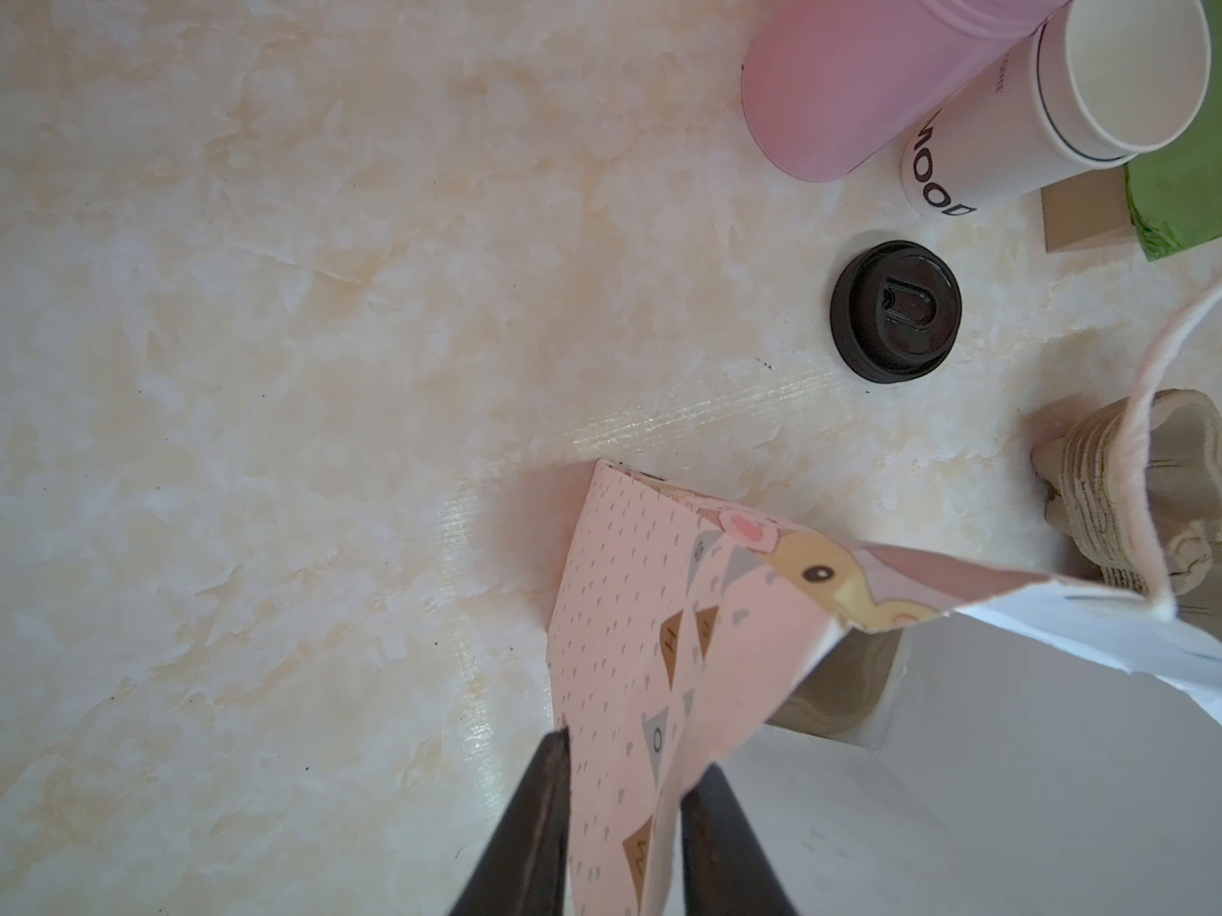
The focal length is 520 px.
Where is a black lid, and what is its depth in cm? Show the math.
Position in the image: (897, 300)
Opposite edges: (830, 311), (960, 311)
Apparent size = 960 − 830 = 130 px
Physical size ≈ 8.7 cm
Depth = focal length × physical size ÷ apparent size = 520 × 8.7 ÷ 130 = 34.8 cm
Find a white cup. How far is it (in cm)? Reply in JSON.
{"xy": [1095, 92], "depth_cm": 25.4}
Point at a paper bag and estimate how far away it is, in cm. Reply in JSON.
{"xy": [710, 595], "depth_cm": 10.7}
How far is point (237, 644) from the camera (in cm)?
30.4
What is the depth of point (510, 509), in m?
0.33
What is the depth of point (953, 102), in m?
0.32
